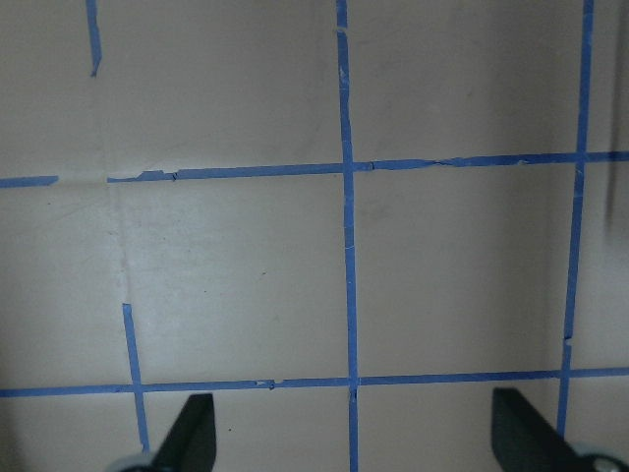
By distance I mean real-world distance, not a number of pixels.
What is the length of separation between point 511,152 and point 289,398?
34.8 cm

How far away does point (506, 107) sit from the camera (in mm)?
450

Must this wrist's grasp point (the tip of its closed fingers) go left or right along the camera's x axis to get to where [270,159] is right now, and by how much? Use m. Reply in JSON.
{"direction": "left", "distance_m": 0.058}

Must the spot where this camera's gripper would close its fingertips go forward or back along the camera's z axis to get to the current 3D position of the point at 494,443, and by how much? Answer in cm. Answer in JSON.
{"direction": "back", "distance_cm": 1.9}

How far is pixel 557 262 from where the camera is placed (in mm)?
473

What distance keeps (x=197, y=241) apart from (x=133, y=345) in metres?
0.136

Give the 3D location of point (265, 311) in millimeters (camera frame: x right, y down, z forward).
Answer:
(-53, 78, 486)

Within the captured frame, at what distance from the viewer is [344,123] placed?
1.493 feet

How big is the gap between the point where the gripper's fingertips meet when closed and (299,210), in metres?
0.322

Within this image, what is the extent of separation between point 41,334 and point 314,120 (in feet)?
1.213

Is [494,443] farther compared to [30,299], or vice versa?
[30,299]

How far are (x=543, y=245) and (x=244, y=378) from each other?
1.132 feet

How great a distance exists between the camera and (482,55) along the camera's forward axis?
443 mm

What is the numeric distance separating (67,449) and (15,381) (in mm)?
97

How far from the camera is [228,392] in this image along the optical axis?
0.501m

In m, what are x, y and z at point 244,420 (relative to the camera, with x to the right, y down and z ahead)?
(-0.079, 0.202, 0.505)

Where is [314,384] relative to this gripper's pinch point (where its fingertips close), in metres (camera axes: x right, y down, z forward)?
(-0.013, 0.103, 0.338)

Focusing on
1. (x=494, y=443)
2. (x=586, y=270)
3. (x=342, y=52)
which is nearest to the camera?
(x=494, y=443)

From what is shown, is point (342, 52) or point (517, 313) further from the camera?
point (517, 313)

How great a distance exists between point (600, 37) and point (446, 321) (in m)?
0.316

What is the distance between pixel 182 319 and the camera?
48.8cm

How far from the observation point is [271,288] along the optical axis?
482mm

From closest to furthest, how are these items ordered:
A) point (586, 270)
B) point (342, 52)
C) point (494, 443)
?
point (494, 443) < point (342, 52) < point (586, 270)

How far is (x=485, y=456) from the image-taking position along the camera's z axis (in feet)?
1.690

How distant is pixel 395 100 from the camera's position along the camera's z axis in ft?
1.479

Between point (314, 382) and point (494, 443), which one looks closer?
point (494, 443)

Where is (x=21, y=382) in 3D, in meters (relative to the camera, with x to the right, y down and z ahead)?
(-0.324, 0.159, 0.500)
